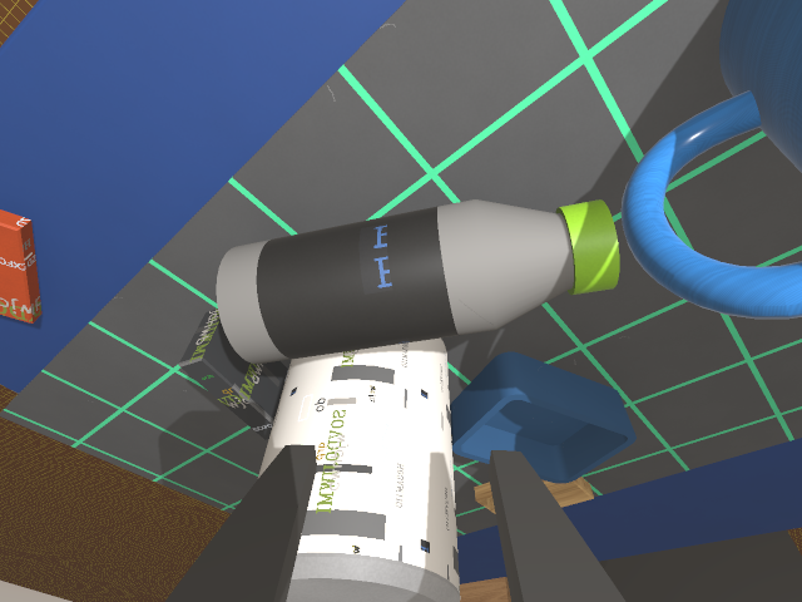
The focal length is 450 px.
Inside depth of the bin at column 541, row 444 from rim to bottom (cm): 2.1
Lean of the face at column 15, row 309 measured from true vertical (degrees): 90
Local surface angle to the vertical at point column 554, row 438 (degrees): 89
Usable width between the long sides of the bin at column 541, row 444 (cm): 5.1
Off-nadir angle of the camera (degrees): 42
